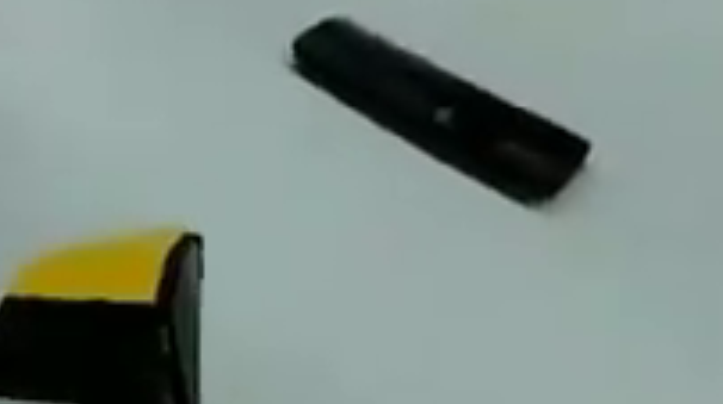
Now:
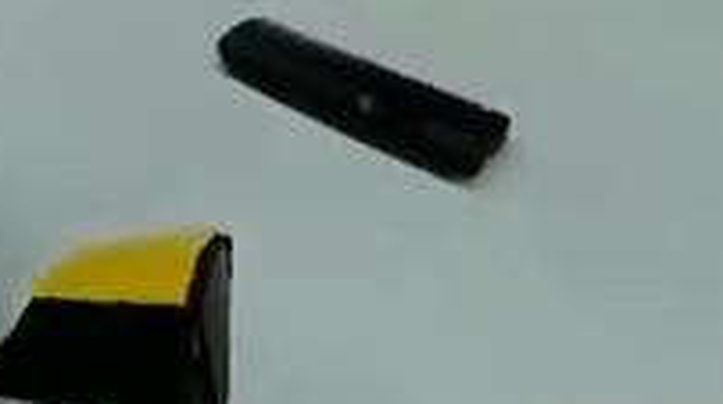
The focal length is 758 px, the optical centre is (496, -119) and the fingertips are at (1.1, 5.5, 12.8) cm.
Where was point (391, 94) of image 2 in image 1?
[470, 109]
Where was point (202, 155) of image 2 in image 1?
[266, 159]
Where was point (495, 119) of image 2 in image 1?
[575, 142]
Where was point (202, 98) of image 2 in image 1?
[272, 99]
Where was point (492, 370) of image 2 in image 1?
out of view
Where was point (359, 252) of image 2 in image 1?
[421, 271]
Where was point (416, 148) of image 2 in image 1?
[492, 166]
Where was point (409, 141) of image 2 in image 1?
[485, 158]
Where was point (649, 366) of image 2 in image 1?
out of view
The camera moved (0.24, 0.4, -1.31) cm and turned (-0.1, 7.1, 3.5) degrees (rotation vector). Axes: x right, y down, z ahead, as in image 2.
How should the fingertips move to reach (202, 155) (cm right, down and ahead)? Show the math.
Match in image 1: (266, 159)
Lens distortion: too large to triangulate
Estimated depth ≈ 29.6 cm
Right of the camera ≈ -12.8 cm
Down from the camera ≈ 11.9 cm
Offset = (right, down, depth) − fingertips = (-12.8, 11.9, 29.6) − (1.1, 5.5, 12.8) = (-13.9, 6.4, 16.8) cm
Between the fingers? no
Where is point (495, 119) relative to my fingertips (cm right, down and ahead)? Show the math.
Match in image 1: (575, 142)
Lens distortion: too large to triangulate
Estimated depth ≈ 31.5 cm
Right of the camera ≈ 0.0 cm
Down from the camera ≈ 10.3 cm
Offset = (right, down, depth) − fingertips = (0.0, 10.3, 31.5) − (1.1, 5.5, 12.8) = (-1.1, 4.8, 18.7) cm
Between the fingers? no
